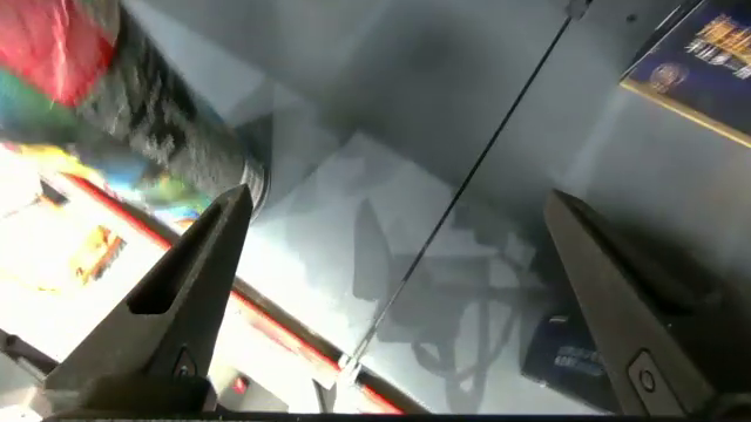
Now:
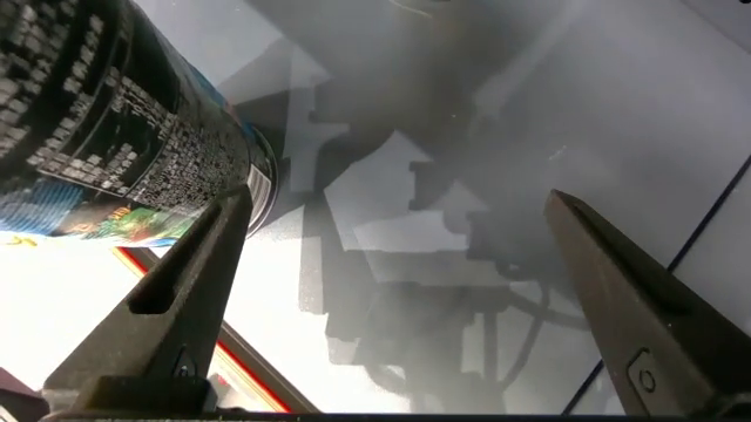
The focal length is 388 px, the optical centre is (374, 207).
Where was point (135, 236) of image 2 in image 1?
[182, 200]
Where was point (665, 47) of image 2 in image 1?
[549, 39]
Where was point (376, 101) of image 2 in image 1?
[337, 110]
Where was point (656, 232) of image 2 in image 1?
[560, 172]
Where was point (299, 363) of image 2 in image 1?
[304, 302]
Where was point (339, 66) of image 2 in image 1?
[308, 90]
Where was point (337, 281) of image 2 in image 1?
[324, 241]
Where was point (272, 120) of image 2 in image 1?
[264, 134]
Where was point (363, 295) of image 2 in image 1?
[344, 248]
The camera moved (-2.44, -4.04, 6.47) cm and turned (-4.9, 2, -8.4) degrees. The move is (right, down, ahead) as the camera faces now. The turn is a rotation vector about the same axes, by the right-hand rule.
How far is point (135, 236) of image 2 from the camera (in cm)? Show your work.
In image 1: (182, 200)
Lens distortion: small
With the camera's turn undone = (182, 200) rotated by (4.9, -2, 8.4) degrees = (169, 137)
Shift in y = 137 - 236 = -99 px
Pixels from centre = 137 - 207 = -70 px
Depth = (focal length * move down - pixels from centre * move ahead) / shift = (388 * (-4.04) - (-70) * 6.47) / (-99) = (-1567.52 - (-452.9)) / (-99) = -1114.62 / (-99) = 11.3 cm
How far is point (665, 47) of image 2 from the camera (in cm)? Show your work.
In image 1: (549, 39)
Lens distortion: small
With the camera's turn undone = (549, 39) rotated by (4.9, -2, 8.4) degrees = (565, 29)
Shift in x = 565 - 665 = -100 px
Pixels from centre = 565 - 374 = 191 px
Depth = (focal length * move right - pixels from centre * move ahead) / shift = (388 * (-2.44) - 191 * 6.47) / (-100) = (-946.72 - 1235.77) / (-100) = -2182.49 / (-100) = 21.8 cm
